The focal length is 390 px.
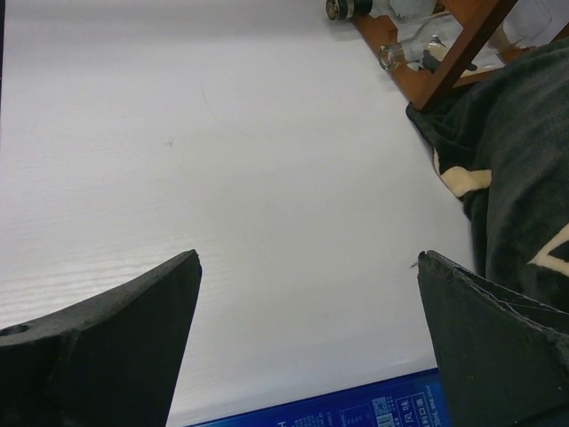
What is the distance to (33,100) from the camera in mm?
385

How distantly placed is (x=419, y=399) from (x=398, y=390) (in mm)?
16

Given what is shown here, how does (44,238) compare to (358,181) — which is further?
(358,181)

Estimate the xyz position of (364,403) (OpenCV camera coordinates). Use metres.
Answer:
(0.054, 0.128, 0.253)

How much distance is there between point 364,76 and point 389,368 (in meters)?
0.35

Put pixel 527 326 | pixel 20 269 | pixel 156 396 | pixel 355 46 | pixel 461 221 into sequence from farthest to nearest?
1. pixel 355 46
2. pixel 461 221
3. pixel 20 269
4. pixel 156 396
5. pixel 527 326

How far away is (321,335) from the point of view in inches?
12.94

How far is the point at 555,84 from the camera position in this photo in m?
0.32

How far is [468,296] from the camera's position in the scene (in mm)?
98

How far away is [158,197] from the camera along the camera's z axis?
0.36 meters

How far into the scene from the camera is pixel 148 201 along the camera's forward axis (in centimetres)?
35.7

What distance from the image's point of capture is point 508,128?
0.36 m

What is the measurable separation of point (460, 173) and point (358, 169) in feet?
0.38

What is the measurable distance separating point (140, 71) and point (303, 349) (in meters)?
0.33

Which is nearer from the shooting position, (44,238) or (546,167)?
(546,167)

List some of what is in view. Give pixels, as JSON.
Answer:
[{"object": "blue-labelled clear bottle", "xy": [337, 408]}]

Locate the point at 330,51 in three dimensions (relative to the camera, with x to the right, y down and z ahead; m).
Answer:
(0.060, -0.210, 0.493)

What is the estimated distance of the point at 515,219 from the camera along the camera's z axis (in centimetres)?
31.2
